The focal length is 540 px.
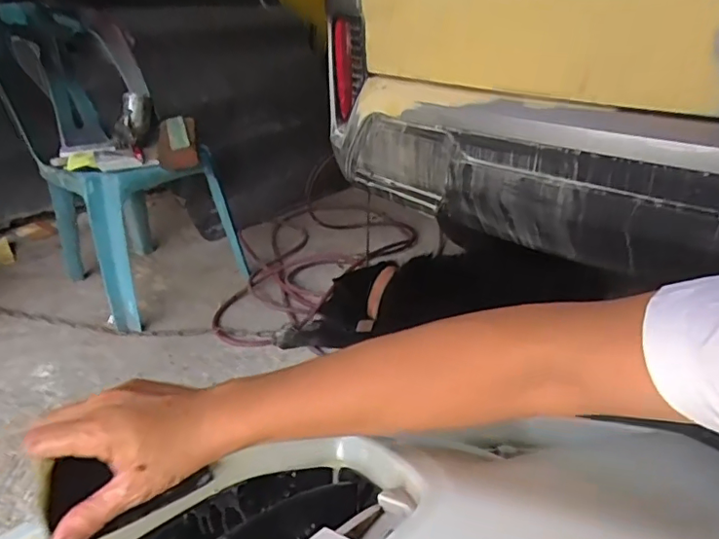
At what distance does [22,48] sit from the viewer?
147.3cm

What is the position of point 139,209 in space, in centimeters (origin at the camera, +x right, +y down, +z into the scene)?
(-70.1, -18.9, 177.3)

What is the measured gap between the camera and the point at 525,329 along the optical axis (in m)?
0.353

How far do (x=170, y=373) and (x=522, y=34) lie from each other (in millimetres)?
1067

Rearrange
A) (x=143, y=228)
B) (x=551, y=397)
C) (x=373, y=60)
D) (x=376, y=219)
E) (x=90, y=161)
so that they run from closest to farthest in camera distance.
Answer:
(x=551, y=397) → (x=373, y=60) → (x=90, y=161) → (x=143, y=228) → (x=376, y=219)

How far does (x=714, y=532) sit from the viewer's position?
380mm

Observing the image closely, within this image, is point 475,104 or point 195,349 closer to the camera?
point 475,104

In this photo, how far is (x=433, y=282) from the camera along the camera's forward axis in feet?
4.273

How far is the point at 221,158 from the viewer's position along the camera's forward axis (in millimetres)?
1957

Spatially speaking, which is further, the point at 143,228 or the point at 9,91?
the point at 143,228

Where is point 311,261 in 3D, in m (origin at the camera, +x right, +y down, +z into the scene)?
(-0.150, -0.024, 1.718)

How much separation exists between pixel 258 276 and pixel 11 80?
777mm

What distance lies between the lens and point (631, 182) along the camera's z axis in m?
0.647

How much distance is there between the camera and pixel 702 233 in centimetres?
61.3

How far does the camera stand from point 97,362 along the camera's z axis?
1364 millimetres

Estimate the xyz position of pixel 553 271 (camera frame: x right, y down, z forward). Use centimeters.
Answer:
(44.8, 0.7, 123.6)

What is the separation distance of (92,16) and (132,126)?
1.099 feet

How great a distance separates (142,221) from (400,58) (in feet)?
3.891

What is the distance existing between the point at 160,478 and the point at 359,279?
98.4cm

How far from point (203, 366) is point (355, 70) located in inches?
30.32

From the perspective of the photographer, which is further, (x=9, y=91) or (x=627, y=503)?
(x=9, y=91)

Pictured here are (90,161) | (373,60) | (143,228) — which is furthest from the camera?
(143,228)

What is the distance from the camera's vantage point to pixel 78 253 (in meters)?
1.708
